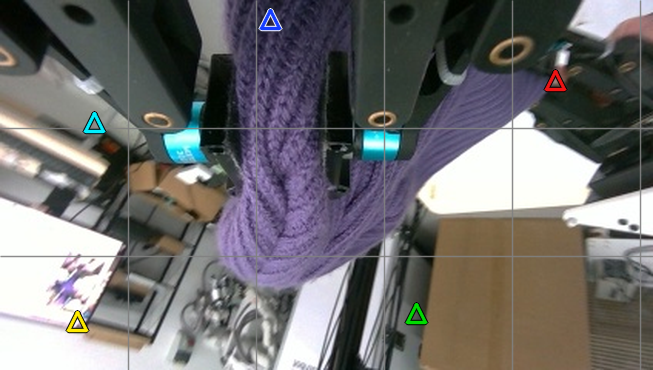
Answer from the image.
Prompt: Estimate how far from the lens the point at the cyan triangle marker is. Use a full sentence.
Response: The distance from the camera to the point at the cyan triangle marker is 1.49 m.

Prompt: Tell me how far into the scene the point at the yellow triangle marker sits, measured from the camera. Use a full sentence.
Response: In this image, the depth of the point at the yellow triangle marker is roughly 1.26 m.

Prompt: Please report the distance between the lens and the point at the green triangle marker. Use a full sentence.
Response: The point at the green triangle marker has a depth from the camera of 2.32 m.

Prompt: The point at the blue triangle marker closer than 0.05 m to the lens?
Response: no

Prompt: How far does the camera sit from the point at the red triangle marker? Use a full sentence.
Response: Along the camera's viewing axis, the point at the red triangle marker is 0.21 m out.

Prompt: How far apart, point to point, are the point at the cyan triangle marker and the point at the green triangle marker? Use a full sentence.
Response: Measured in 3D, the distance from the point at the cyan triangle marker to the point at the green triangle marker is 2.20 m.

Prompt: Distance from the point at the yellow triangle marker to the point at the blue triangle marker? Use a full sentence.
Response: The distance separating the point at the blue triangle marker and the point at the yellow triangle marker is roughly 1.60 m.

